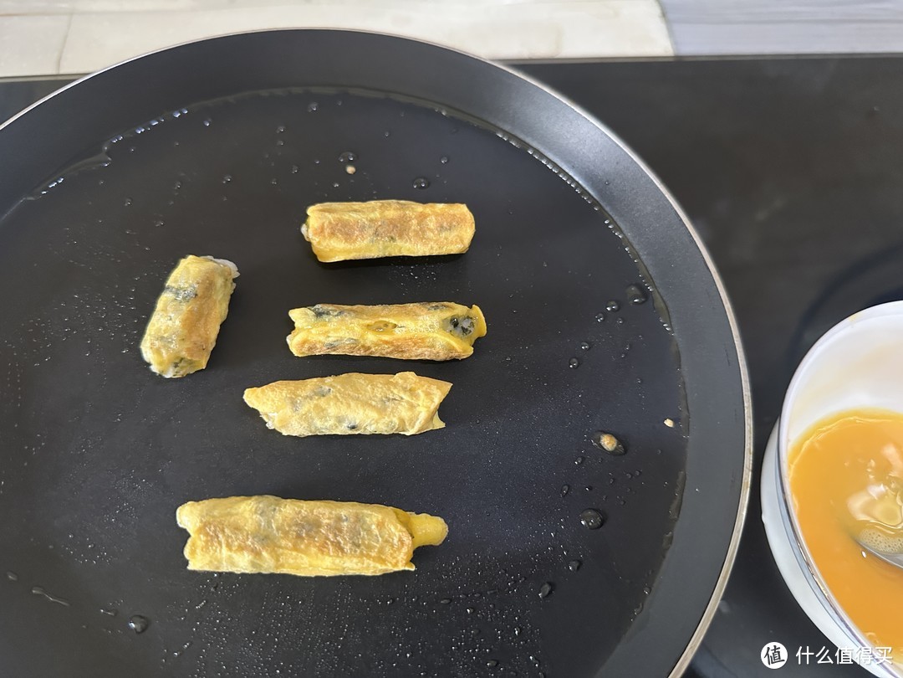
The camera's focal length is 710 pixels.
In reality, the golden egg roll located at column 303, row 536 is 2.8 centimeters wide.
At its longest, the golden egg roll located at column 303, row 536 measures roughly 10.3 centimeters.
